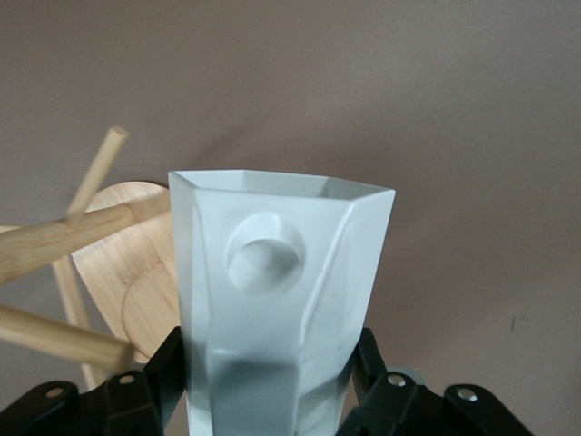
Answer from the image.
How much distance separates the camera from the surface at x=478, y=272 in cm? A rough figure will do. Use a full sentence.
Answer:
The distance from the camera to the surface at x=478, y=272 is 44 centimeters.
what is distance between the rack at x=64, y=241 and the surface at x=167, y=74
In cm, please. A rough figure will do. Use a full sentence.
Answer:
The segment joining the rack at x=64, y=241 and the surface at x=167, y=74 has a length of 22 centimeters.
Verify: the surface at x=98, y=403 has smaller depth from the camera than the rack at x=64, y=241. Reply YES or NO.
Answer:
YES
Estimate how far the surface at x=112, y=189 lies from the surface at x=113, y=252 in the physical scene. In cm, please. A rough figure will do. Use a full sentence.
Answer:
The surface at x=113, y=252 and the surface at x=112, y=189 are 7 centimeters apart.
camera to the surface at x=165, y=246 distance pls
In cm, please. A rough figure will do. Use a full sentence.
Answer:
The range from the camera to the surface at x=165, y=246 is 37 centimeters.
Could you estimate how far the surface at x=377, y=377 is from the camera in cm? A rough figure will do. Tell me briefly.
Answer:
The surface at x=377, y=377 is at a depth of 12 centimeters.
